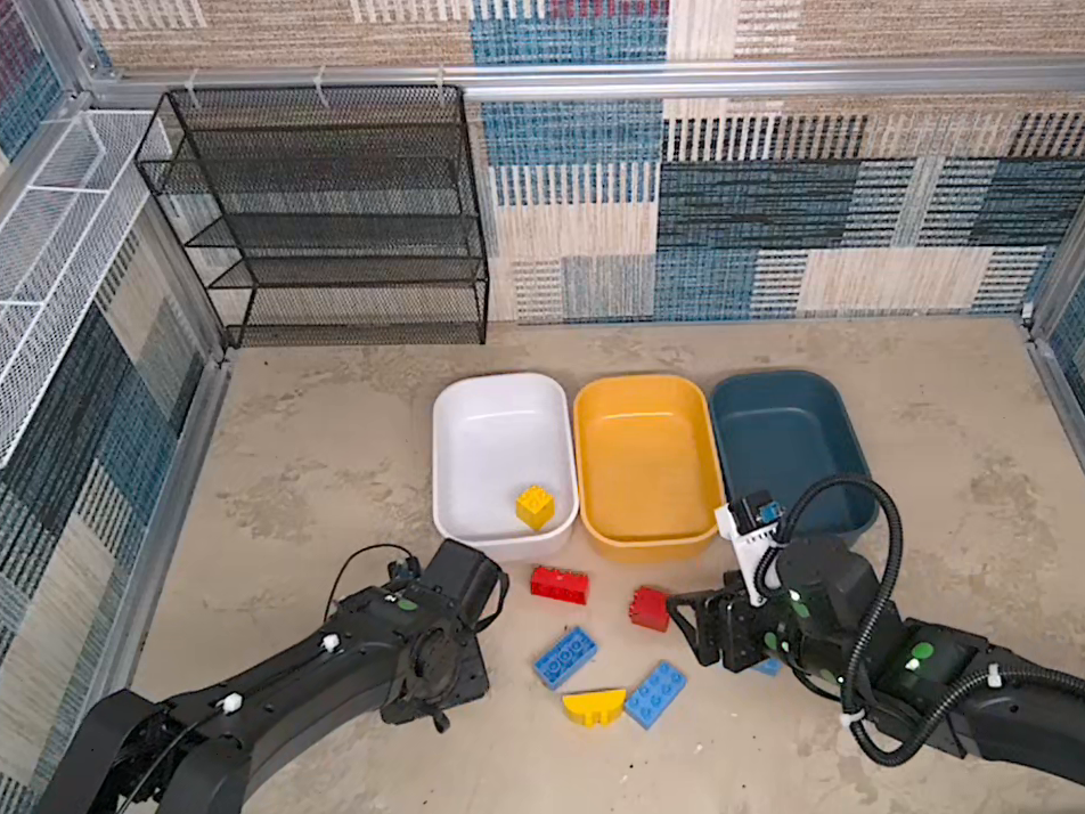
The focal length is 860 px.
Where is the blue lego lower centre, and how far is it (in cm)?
(661, 688), 88.7 cm
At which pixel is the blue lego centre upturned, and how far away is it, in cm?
(569, 654), 90.8 cm
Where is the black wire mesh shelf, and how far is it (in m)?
(308, 214), 1.122 m
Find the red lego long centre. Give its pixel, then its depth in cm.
(545, 581), 95.4 cm
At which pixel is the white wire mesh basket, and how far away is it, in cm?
(95, 180), 91.2 cm
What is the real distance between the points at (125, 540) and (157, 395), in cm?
19.6
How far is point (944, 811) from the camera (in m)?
0.826
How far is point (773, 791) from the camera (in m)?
0.836
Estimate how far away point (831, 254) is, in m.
1.188
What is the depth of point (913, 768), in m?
0.851
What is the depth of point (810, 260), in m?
1.194
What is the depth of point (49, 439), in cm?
89.6
